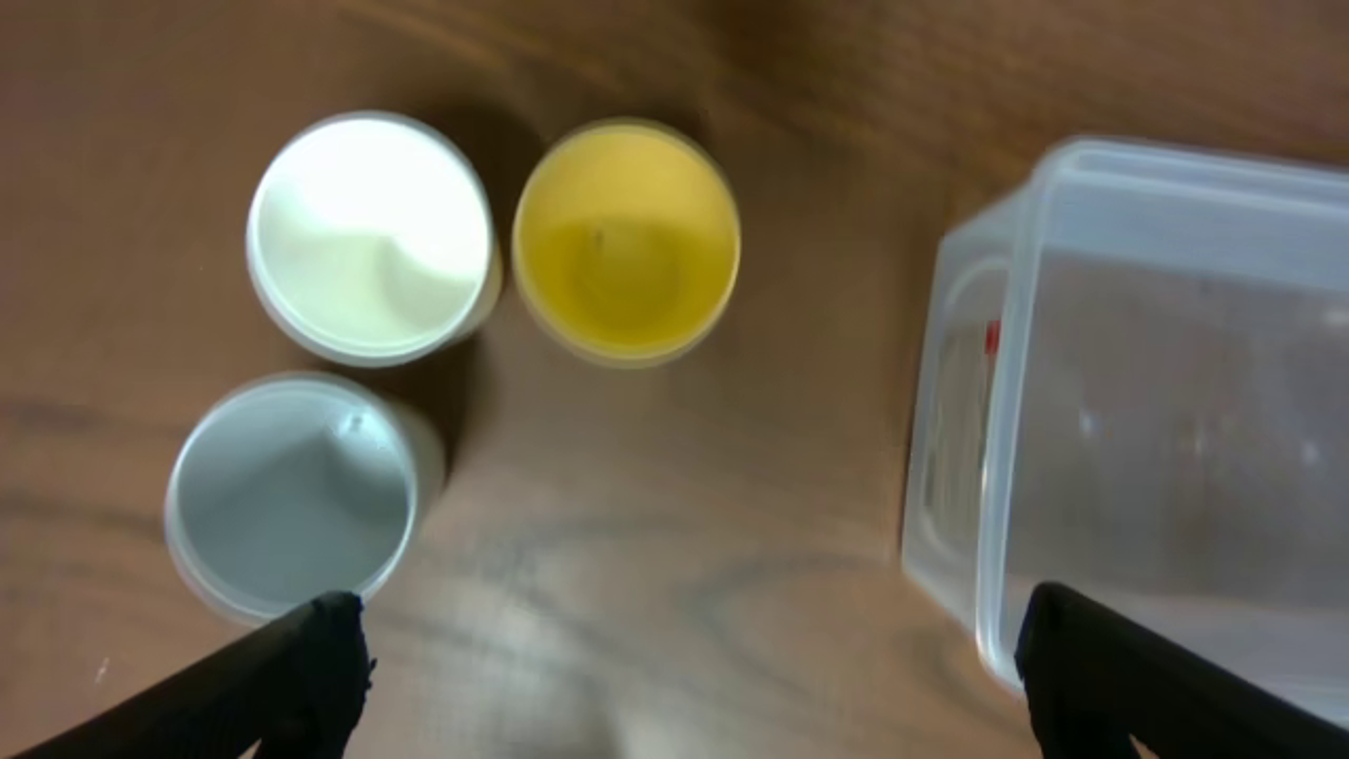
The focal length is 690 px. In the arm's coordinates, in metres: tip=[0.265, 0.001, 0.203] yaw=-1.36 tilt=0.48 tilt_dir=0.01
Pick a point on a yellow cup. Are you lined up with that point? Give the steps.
Yellow cup: pixel (624, 251)
Where the gripper would land: (627, 463)
Gap right in the picture ≈ -0.002 m
Gap up in the picture ≈ 0.095 m
Picture right, in the arm's axes = (cos(yaw), sin(yaw)) = (cos(-1.36), sin(-1.36)) = (0.209, -0.978)
Picture up, in the arm's axes = (-sin(yaw), cos(yaw)) = (0.978, 0.209)
Move = gap right · picture right + gap up · picture up = -0.002 · (0.209, -0.978) + 0.095 · (0.978, 0.209) = (0.092, 0.022) m
New position = tip + move = (0.265, 0.001) + (0.092, 0.022) = (0.357, 0.023) m
Distance to move = √(0.092² + 0.022²) = 0.095 m
Lined up (within 0.02 m)? 0.095 ≥ 0.02, so no
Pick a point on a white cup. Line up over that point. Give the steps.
White cup: pixel (372, 241)
Where the gripper would land: (627, 463)
Gap right in the picture ≈ -0.110 m
Gap up in the picture ≈ 0.095 m
Picture right, in the arm's axes = (cos(yaw), sin(yaw)) = (cos(-1.36), sin(-1.36)) = (0.209, -0.978)
Picture up, in the arm's axes = (-sin(yaw), cos(yaw)) = (0.978, 0.209)
Move = gap right · picture right + gap up · picture up = -0.110 · (0.209, -0.978) + 0.095 · (0.978, 0.209) = (0.070, 0.127) m
New position = tip + move = (0.265, 0.001) + (0.070, 0.127) = (0.335, 0.128) m
Distance to move = √(0.070² + 0.127²) = 0.145 m
Already lined up (within 0.02 m)? 0.145 ≥ 0.02, so no
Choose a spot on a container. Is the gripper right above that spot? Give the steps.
Container: pixel (1160, 471)
Where the gripper would land: (627, 463)
Gap right in the picture ≈ 0.261 m
Gap up in the picture ≈ -0.006 m
Picture right, in the arm's axes = (cos(yaw), sin(yaw)) = (cos(-1.36), sin(-1.36)) = (0.209, -0.978)
Picture up, in the arm's axes = (-sin(yaw), cos(yaw)) = (0.978, 0.209)
Move = gap right · picture right + gap up · picture up = 0.261 · (0.209, -0.978) + (-0.006) · (0.978, 0.209) = (0.049, -0.257) m
New position = tip + move = (0.265, 0.001) + (0.049, -0.257) = (0.314, -0.256) m
Distance to move = √(0.049² + (-0.257)²) = 0.262 m
Lined up (within 0.02 m)? 0.262 ≥ 0.02, so no
